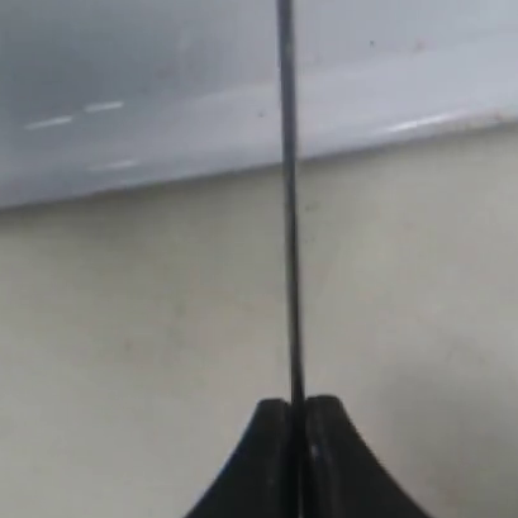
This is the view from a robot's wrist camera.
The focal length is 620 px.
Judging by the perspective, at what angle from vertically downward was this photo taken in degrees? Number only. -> 12
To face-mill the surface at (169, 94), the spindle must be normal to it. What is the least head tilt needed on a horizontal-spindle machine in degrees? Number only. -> 83
